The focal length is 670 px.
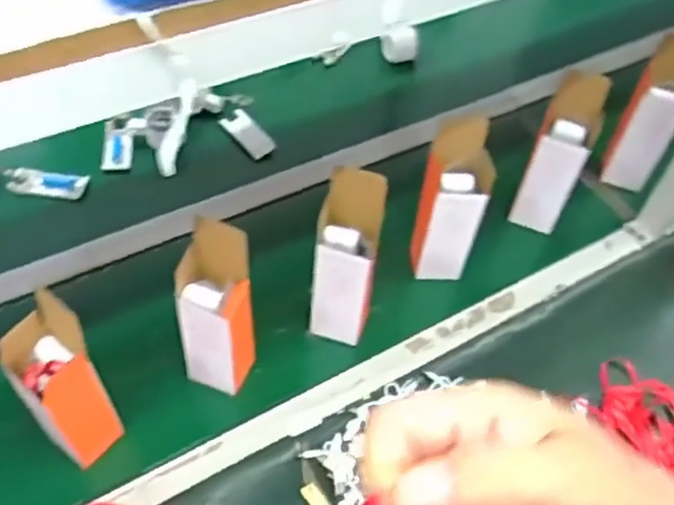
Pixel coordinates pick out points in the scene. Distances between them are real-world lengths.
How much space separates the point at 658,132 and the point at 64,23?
90.2 centimetres

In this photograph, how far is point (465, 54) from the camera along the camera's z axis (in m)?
1.961

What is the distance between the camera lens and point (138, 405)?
791mm

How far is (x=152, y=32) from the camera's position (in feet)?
1.172

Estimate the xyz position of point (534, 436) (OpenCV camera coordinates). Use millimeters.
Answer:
(69, 64, 234)

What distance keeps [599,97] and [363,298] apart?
42.0 centimetres

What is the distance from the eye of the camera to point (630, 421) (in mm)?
799

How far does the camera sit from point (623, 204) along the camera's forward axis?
108.7 cm

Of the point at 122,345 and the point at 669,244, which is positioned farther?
the point at 669,244

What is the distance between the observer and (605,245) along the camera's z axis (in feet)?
3.304

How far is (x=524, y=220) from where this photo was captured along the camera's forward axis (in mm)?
983

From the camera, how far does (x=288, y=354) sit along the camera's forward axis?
922 mm

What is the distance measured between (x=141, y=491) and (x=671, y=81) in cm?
88.9

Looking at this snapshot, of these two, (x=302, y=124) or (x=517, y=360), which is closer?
(x=517, y=360)

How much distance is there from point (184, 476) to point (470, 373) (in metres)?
0.366

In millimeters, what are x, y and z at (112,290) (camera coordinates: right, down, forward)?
(-256, 44, 770)

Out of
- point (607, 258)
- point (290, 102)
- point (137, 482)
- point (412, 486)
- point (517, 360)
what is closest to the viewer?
point (412, 486)

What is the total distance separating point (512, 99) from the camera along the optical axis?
121.9cm

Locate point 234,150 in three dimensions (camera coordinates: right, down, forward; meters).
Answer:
(-0.171, -0.172, 1.128)

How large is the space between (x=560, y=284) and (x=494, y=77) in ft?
3.992

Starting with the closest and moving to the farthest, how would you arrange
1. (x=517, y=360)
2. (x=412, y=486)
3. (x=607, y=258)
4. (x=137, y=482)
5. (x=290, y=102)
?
(x=412, y=486), (x=137, y=482), (x=517, y=360), (x=607, y=258), (x=290, y=102)

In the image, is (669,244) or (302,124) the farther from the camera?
(302,124)

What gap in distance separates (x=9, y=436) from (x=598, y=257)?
82.0 centimetres
